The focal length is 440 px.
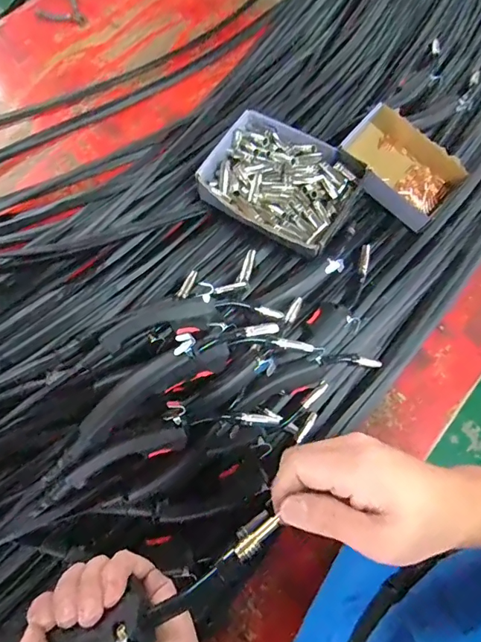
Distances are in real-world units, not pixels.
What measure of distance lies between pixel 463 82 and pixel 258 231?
0.532 metres

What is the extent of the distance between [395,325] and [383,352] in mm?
49

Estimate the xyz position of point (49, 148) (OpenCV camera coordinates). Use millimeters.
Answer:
(-384, -347, 889)

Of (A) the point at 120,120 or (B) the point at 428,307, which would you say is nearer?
(B) the point at 428,307

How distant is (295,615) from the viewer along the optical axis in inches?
23.91

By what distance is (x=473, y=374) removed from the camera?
2.412 feet

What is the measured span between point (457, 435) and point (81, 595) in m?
1.436

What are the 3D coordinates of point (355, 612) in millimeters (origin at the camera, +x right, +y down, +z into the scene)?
(106, 269, 408)

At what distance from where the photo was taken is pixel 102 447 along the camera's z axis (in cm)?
53.9

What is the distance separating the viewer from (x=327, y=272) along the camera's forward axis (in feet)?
2.261

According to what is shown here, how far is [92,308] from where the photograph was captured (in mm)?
742

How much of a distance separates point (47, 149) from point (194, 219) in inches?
14.34

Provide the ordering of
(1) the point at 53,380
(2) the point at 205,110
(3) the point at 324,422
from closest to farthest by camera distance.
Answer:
(1) the point at 53,380 < (3) the point at 324,422 < (2) the point at 205,110

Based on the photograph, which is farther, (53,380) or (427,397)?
(427,397)

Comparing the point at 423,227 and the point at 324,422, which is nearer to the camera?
the point at 324,422

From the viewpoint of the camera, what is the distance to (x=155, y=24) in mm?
986

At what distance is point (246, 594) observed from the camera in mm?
630

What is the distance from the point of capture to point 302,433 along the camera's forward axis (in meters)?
0.669

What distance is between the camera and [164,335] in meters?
0.650

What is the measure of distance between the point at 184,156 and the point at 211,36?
366 millimetres

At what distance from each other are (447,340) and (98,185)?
689 mm

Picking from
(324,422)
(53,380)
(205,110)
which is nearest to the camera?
(53,380)

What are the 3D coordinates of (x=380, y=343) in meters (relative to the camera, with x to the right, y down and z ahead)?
(0.238, 0.038, 0.749)
